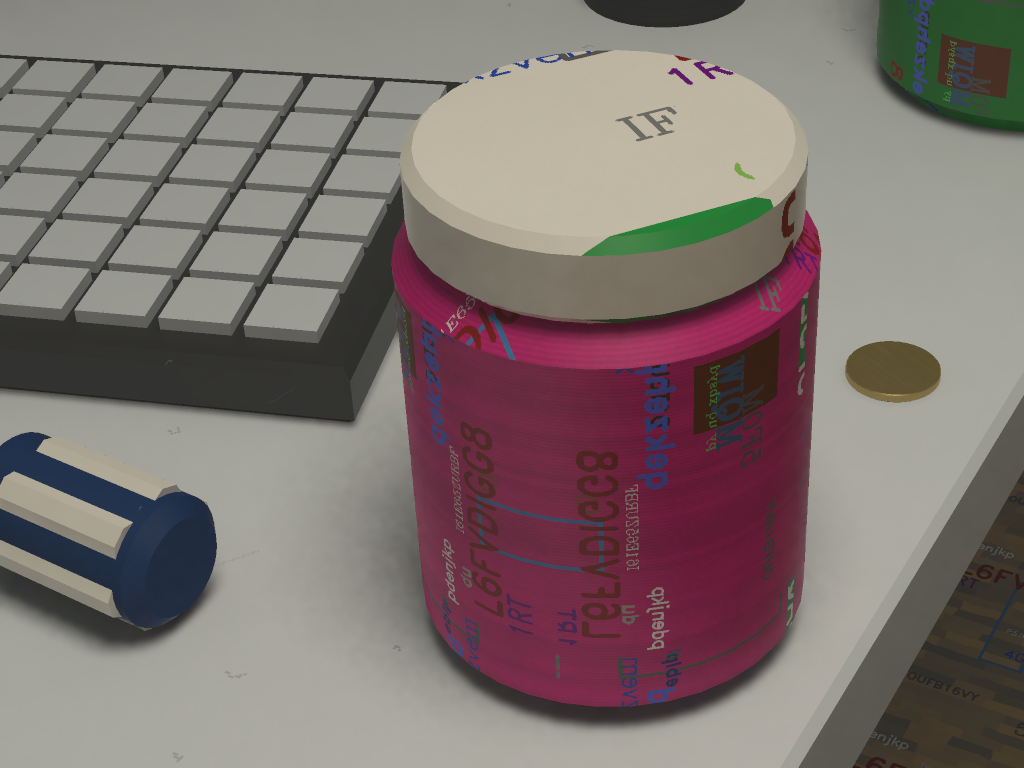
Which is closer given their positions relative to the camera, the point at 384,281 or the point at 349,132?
the point at 384,281

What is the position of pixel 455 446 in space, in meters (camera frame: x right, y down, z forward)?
(-0.009, 0.010, 0.312)

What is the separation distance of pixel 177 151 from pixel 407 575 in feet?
0.50

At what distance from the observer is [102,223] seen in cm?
44.7

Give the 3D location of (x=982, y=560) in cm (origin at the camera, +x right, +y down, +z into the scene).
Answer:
(38.6, 14.5, 161.2)

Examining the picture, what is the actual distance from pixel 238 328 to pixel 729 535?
14.0 cm

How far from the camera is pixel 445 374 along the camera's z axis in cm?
30.5

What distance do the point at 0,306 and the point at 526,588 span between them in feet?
0.52

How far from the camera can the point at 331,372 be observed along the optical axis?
1.319 ft

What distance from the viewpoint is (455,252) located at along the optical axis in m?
0.29

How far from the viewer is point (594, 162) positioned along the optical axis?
11.81 inches

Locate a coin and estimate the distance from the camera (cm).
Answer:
(893,371), 41.2 cm

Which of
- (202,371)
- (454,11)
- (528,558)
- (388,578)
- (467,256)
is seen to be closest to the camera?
(467,256)

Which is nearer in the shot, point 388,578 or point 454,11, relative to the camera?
point 388,578

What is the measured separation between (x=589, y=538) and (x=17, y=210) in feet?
0.67

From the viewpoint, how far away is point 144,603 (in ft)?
1.14

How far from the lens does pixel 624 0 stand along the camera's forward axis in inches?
21.72

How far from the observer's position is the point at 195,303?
1.372 ft
